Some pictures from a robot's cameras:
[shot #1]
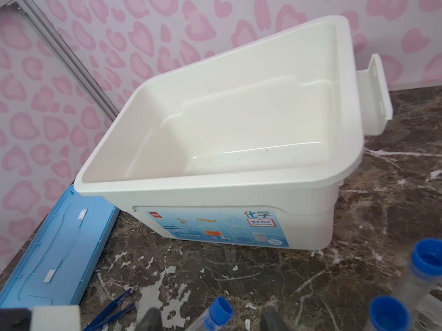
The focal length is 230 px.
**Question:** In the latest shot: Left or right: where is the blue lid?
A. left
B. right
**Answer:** B.

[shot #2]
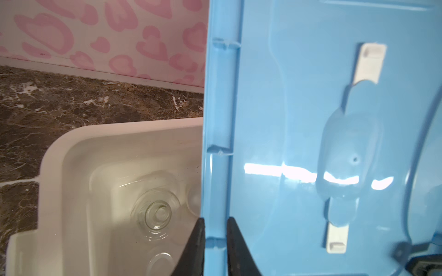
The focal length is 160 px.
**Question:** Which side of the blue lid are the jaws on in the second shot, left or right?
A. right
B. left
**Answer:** B.

